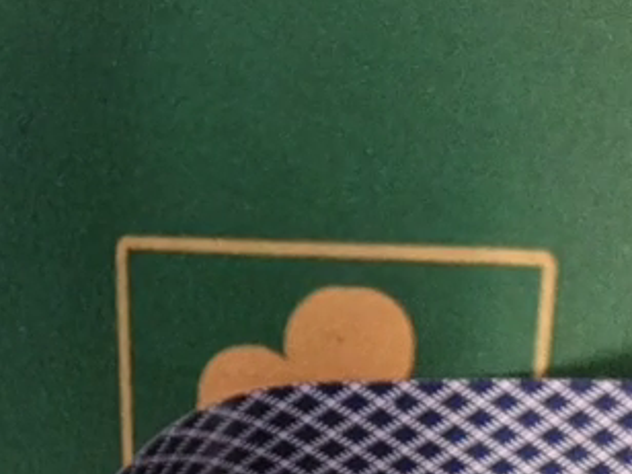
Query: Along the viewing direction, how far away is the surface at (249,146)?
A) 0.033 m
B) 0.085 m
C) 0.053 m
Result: B
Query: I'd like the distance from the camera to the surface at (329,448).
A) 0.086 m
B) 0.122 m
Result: A
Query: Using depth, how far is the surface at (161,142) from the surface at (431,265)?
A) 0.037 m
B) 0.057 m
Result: A
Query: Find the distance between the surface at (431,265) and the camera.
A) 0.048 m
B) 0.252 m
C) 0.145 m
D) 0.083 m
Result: D
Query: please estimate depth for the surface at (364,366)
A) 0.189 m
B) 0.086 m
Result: B
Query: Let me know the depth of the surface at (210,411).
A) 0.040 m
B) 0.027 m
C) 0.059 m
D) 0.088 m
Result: D
